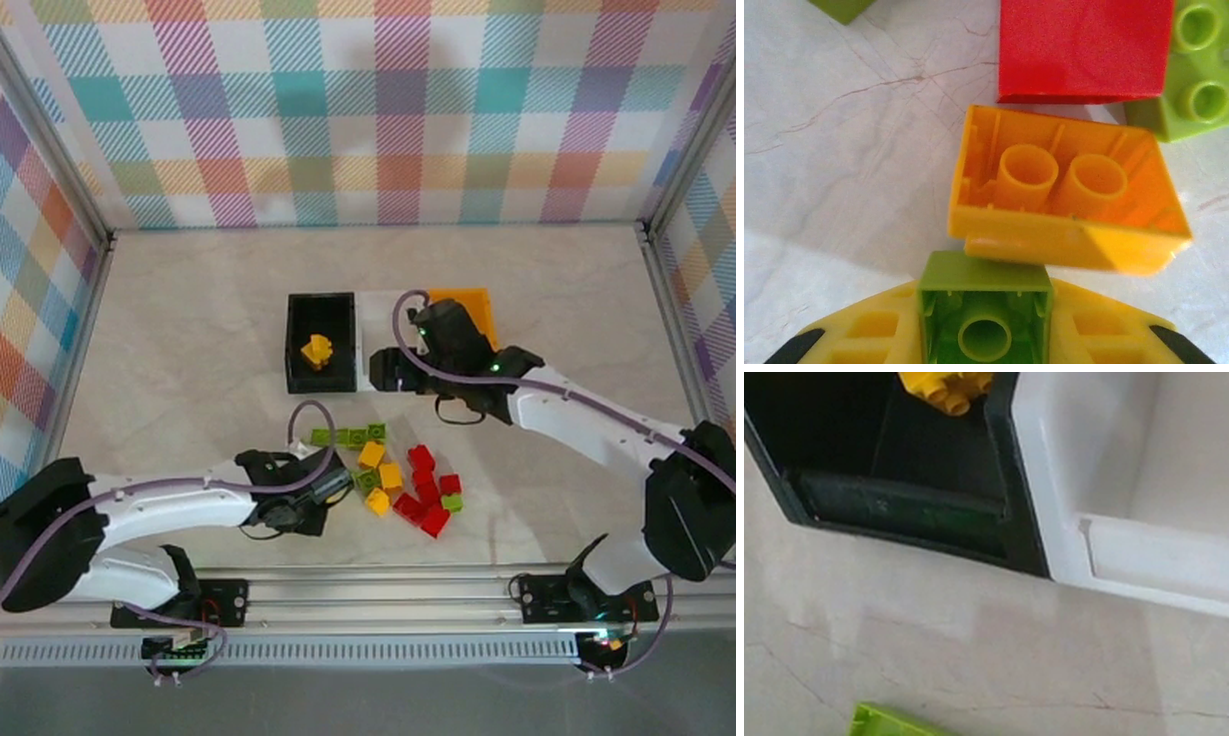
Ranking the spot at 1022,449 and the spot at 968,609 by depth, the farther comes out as the spot at 968,609.
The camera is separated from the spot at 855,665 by 30.5 centimeters.
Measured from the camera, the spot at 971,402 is 29.2 centimeters away.
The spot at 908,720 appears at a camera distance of 27.5 centimeters.
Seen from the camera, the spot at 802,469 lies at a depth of 27.6 centimeters.
